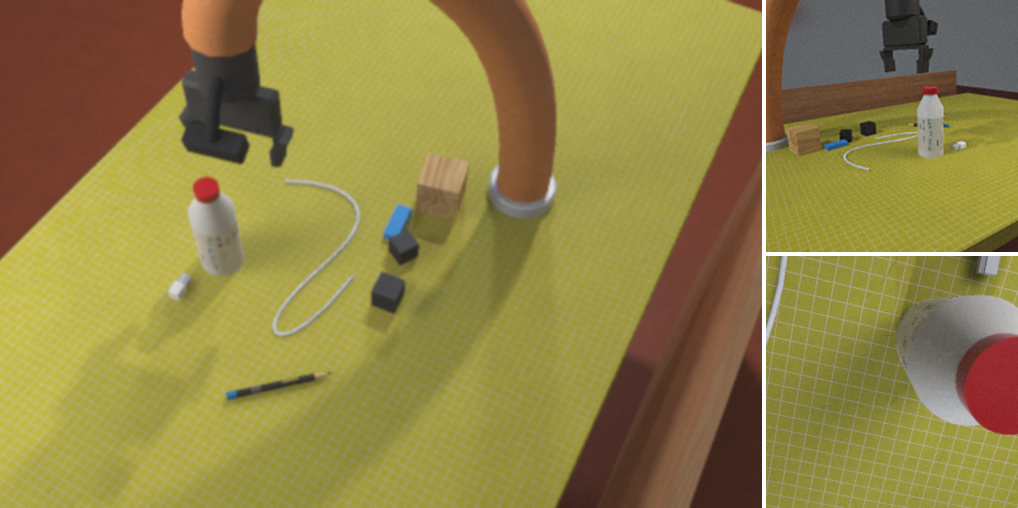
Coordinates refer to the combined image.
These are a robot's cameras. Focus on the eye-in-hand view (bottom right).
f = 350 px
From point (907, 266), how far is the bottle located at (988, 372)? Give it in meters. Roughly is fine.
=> Around 0.15 m, point to point.
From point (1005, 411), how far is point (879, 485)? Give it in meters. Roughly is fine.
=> Around 0.18 m, point to point.
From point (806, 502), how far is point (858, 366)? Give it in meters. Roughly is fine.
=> Around 0.12 m, point to point.
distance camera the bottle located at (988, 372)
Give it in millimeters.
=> Estimated at 105 mm.
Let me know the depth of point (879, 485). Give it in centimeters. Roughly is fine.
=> Approximately 27 cm.
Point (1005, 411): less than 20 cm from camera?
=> yes
